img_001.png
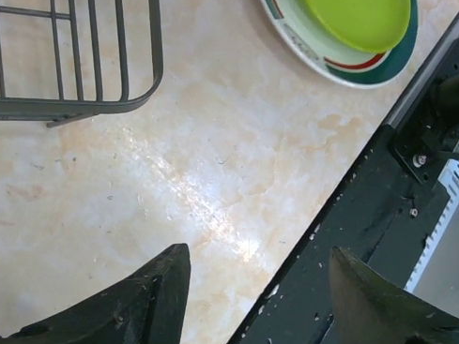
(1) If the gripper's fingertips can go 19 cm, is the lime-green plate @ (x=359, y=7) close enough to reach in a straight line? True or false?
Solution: False
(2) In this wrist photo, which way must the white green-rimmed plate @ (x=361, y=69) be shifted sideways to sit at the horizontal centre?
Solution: left
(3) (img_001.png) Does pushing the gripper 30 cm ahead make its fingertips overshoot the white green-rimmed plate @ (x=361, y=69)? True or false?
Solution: True
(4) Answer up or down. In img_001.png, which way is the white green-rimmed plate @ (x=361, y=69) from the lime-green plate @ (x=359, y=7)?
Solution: down
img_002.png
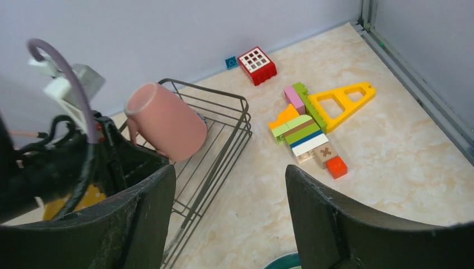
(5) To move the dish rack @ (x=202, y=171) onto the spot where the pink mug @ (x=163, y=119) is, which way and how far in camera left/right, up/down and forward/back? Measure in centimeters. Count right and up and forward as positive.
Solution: [-2.4, 9.7, -20.0]
